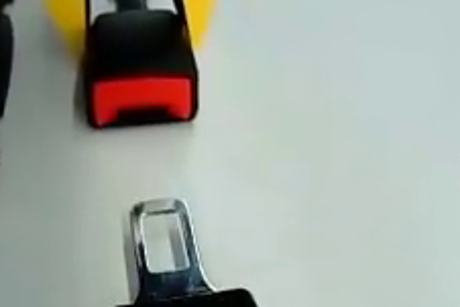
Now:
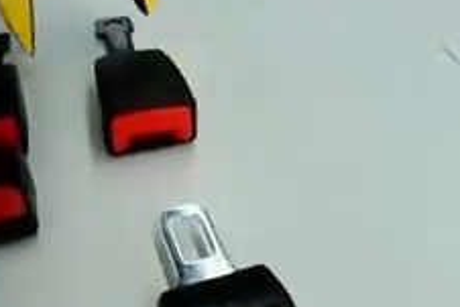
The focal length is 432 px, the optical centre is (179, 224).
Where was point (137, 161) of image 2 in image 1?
[122, 136]
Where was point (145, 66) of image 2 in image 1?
[150, 28]
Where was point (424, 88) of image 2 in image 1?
out of view
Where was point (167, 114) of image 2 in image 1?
[164, 86]
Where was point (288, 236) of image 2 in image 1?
[288, 250]
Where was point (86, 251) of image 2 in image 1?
[42, 237]
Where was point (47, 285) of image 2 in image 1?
out of view
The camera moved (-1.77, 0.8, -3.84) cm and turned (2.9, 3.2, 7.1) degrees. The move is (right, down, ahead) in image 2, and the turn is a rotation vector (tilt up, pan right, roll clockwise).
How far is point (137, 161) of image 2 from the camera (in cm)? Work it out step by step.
In image 1: (122, 136)
Lens distortion: small
With the camera's turn undone = (122, 136) rotated by (-2.9, -3.2, -7.1) degrees = (89, 167)
Shift in x = 89 - 137 = -48 px
Pixels from centre = 89 - 179 = -90 px
Depth = (focal length * move right - pixels from centre * move ahead) / shift = (432 * (-1.77) - (-90) * (-3.84)) / (-48) = (-764.64 - 345.6) / (-48) = -1110.24 / (-48) = 23.1 cm
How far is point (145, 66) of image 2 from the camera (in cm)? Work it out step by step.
In image 1: (150, 28)
Lens distortion: too large to triangulate
Depth by eye: about 24.2 cm
